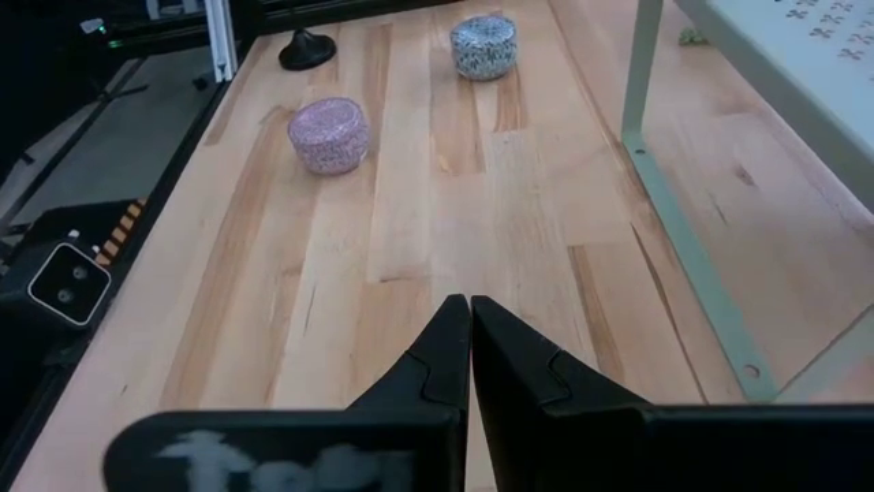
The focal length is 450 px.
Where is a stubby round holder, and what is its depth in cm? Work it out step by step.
Position in the image: (484, 34)
Opposite edges: (453, 50), (517, 45)
Size in pixels = √((517 − 453)² + (50 − 45)²) = 64 px
Physical size ≈ 5.9 cm
Depth = focal length × physical size / size in pixels = 450 × 5.9 / 64 = 41.5 cm
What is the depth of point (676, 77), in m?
0.384
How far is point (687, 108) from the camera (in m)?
0.354
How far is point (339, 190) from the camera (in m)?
0.354
